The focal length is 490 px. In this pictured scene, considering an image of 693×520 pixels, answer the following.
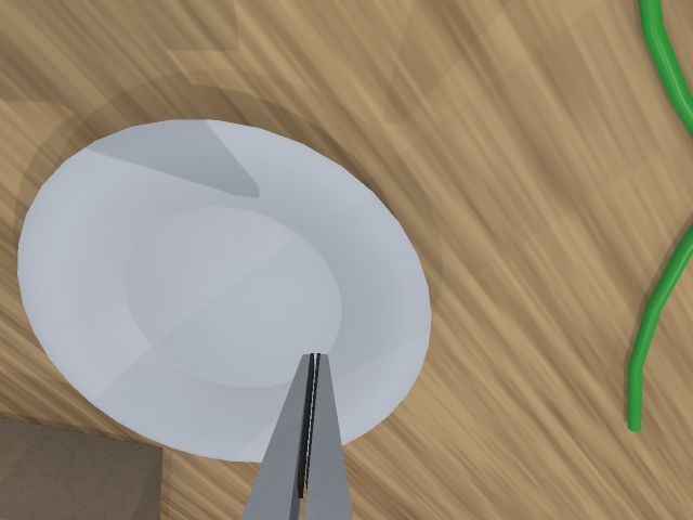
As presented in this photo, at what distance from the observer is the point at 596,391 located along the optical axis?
21.8 centimetres

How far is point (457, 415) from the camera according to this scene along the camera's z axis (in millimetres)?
229

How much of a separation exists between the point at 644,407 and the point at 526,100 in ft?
0.503

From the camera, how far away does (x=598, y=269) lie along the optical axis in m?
0.188

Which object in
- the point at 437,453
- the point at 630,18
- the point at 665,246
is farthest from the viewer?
the point at 437,453

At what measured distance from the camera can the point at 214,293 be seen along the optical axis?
7.78 inches

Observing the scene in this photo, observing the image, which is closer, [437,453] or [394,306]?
[394,306]

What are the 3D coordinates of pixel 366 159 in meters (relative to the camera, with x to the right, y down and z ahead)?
(0.007, -0.035, 0.171)

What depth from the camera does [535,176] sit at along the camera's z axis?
0.561 feet

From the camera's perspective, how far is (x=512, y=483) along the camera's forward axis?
250 millimetres

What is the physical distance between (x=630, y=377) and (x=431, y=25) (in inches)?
6.45

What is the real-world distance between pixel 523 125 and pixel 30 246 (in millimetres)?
178

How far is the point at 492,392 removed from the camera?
221 mm

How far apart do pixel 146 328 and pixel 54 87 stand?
98mm

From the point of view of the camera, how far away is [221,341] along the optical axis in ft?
0.688

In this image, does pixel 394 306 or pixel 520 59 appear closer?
pixel 520 59

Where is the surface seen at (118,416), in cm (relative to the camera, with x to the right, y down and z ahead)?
(-10.1, 6.9, 21.8)
